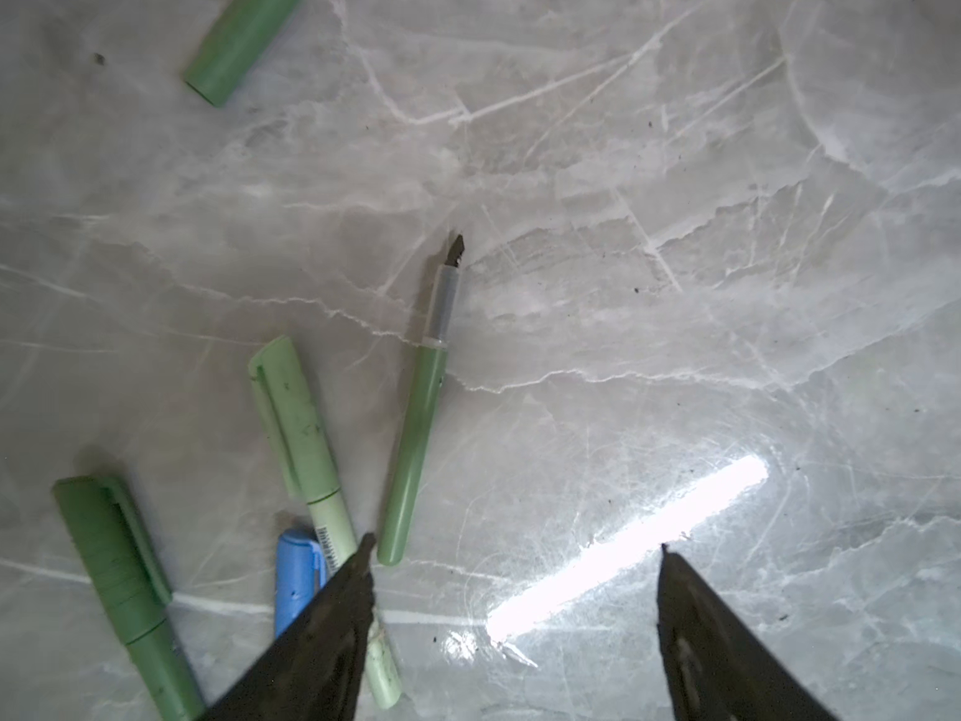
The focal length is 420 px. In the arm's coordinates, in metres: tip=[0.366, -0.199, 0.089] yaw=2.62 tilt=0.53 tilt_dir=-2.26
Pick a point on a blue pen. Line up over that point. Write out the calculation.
Blue pen: at (297, 582)
Going straight down, the gripper lands at: (491, 486)
Offset right in the picture ≈ -0.072 m
Offset up in the picture ≈ -0.027 m
Picture right, in the arm's axes = (cos(yaw), sin(yaw)) = (cos(2.62), sin(2.62)) = (-0.867, 0.498)
Picture up, in the arm's axes = (-sin(yaw), cos(yaw)) = (-0.498, -0.867)
Move = offset right · picture right + offset up · picture up = -0.072 · (-0.867, 0.498) + (-0.027) · (-0.498, -0.867) = (0.076, -0.012) m
Goal = tip + move = (0.366, -0.199) + (0.076, -0.012) = (0.442, -0.211) m
Distance to move = √(0.076² + (-0.012)²) = 0.077 m
Lined up already (within 0.02 m)? 0.077 ≥ 0.02, so no
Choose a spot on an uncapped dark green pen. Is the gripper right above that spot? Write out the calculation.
Uncapped dark green pen: at (421, 415)
Going straight down, the gripper lands at: (491, 486)
Offset right in the picture ≈ -0.027 m
Offset up in the picture ≈ 0.029 m
Picture right, in the arm's axes = (cos(yaw), sin(yaw)) = (cos(2.62), sin(2.62)) = (-0.867, 0.498)
Picture up, in the arm's axes = (-sin(yaw), cos(yaw)) = (-0.498, -0.867)
Move = offset right · picture right + offset up · picture up = -0.027 · (-0.867, 0.498) + 0.029 · (-0.498, -0.867) = (0.009, -0.039) m
Goal = tip + move = (0.366, -0.199) + (0.009, -0.039) = (0.375, -0.238) m
Distance to move = √(0.009² + (-0.039)²) = 0.040 m
Lined up (within 0.02 m)? 0.040 ≥ 0.02, so no
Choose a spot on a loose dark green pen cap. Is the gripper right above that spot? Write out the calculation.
Loose dark green pen cap: at (242, 36)
Going straight down, the gripper lands at: (491, 486)
Offset right in the picture ≈ -0.093 m
Offset up in the picture ≈ 0.161 m
Picture right, in the arm's axes = (cos(yaw), sin(yaw)) = (cos(2.62), sin(2.62)) = (-0.867, 0.498)
Picture up, in the arm's axes = (-sin(yaw), cos(yaw)) = (-0.498, -0.867)
Move = offset right · picture right + offset up · picture up = -0.093 · (-0.867, 0.498) + 0.161 · (-0.498, -0.867) = (0.000, -0.186) m
Goal = tip + move = (0.366, -0.199) + (0.000, -0.186) = (0.366, -0.385) m
Distance to move = √(0.000² + (-0.186)²) = 0.186 m
Lined up (within 0.02 m)? 0.186 ≥ 0.02, so no
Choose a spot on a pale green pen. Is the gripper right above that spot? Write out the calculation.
Pale green pen: at (308, 438)
Going straight down, the gripper lands at: (491, 486)
Offset right in the picture ≈ -0.068 m
Offset up in the picture ≈ 0.022 m
Picture right, in the arm's axes = (cos(yaw), sin(yaw)) = (cos(2.62), sin(2.62)) = (-0.867, 0.498)
Picture up, in the arm's axes = (-sin(yaw), cos(yaw)) = (-0.498, -0.867)
Move = offset right · picture right + offset up · picture up = -0.068 · (-0.867, 0.498) + 0.022 · (-0.498, -0.867) = (0.048, -0.053) m
Goal = tip + move = (0.366, -0.199) + (0.048, -0.053) = (0.414, -0.252) m
Distance to move = √(0.048² + (-0.053)²) = 0.072 m
Lined up (within 0.02 m)? 0.072 ≥ 0.02, so no
